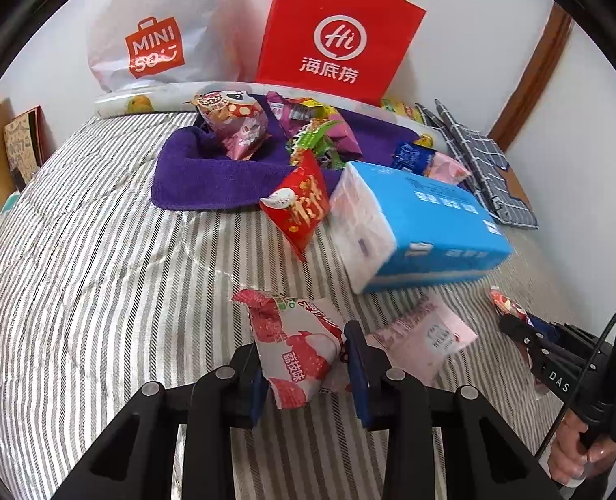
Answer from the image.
distance camera to the surface at (483, 350): 163 mm
less depth (the surface at (431, 409) vs the surface at (164, 362)): The surface at (431, 409)
the surface at (426, 170) camera range: 269 mm
the surface at (282, 464) range from camera: 88 mm
front-most of the surface at (302, 50), the surface at (211, 328): The surface at (211, 328)
